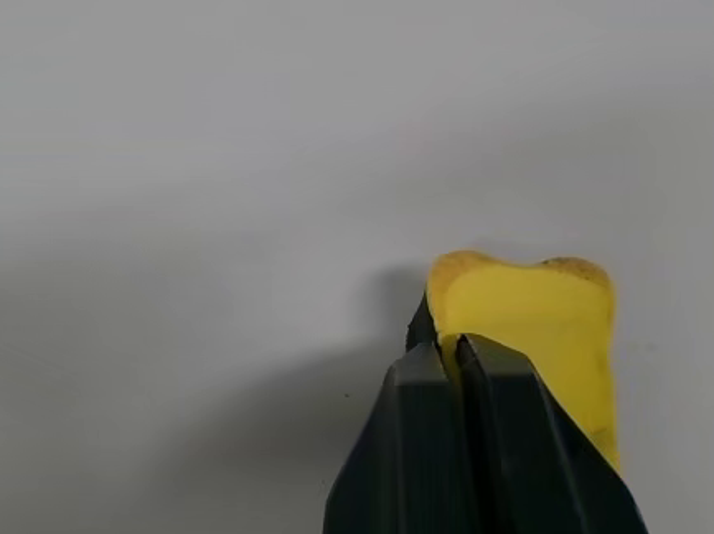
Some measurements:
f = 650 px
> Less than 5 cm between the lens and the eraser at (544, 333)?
no
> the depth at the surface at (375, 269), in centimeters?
13.6 cm
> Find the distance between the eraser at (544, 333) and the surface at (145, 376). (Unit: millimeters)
72 mm
